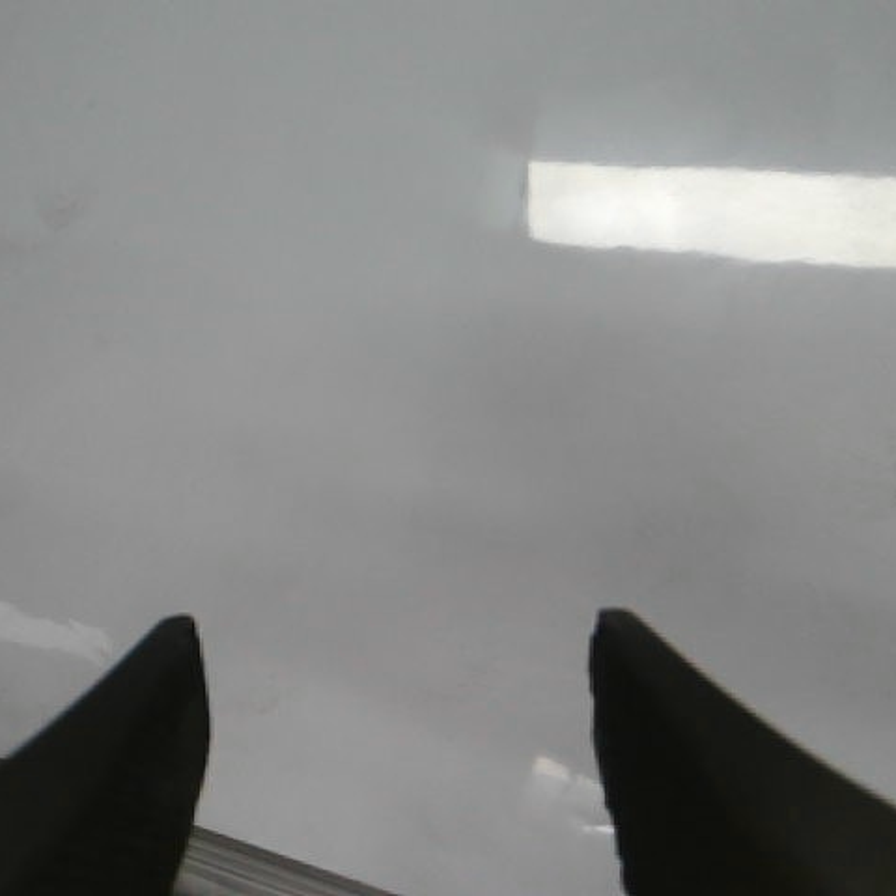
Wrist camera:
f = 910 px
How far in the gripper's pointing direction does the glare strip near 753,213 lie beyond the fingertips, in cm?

16.7 cm.

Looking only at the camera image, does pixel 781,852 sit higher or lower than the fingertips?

Lower.

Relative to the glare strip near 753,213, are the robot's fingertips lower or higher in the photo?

Lower.

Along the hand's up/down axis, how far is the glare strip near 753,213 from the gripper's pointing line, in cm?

Up: 3.6 cm.

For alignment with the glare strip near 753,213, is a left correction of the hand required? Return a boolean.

False

